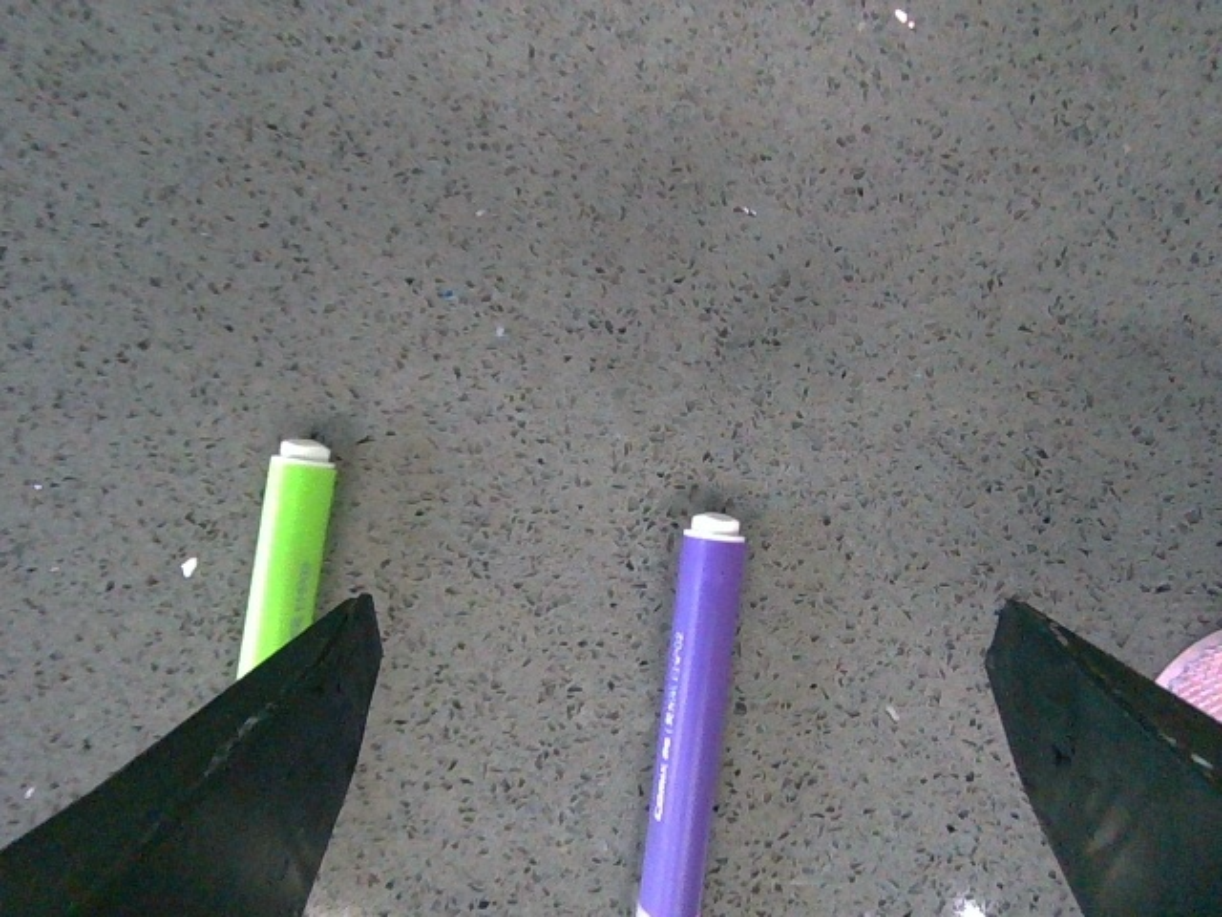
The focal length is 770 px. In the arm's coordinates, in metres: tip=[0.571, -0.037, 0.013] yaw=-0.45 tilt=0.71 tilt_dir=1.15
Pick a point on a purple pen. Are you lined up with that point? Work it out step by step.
Purple pen: pixel (692, 705)
Where the gripper would land if it went straight down: (646, 622)
Error right in the image ≈ 0.010 m
Error up in the image ≈ -0.019 m
Image right, in the arm's axes = (cos(yaw), sin(yaw)) = (cos(-0.45), sin(-0.45)) = (0.900, -0.435)
Image up, in the arm's axes = (-sin(yaw), cos(yaw)) = (0.435, 0.900)
Move = error right × image right + error up × image up = 0.010 × (0.900, -0.435) + (-0.019) × (0.435, 0.900) = (0.001, -0.021) m
New position = tip + move = (0.571, -0.037) + (0.001, -0.021) = (0.572, -0.058) m
Distance to move = √(0.001² + (-0.021)²) = 0.021 m
Lined up (within 0.02 m)? 0.021 ≥ 0.02, so no
